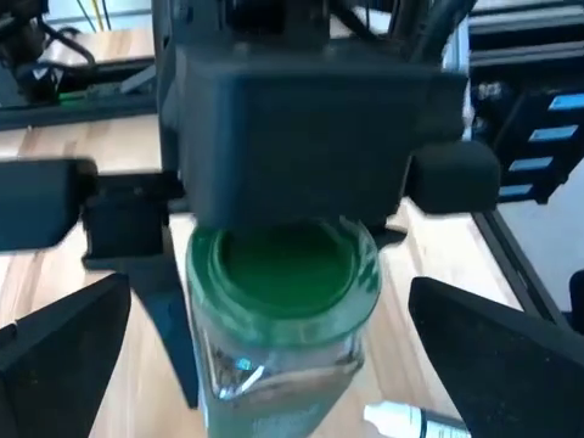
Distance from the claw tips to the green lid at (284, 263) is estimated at 3 cm.
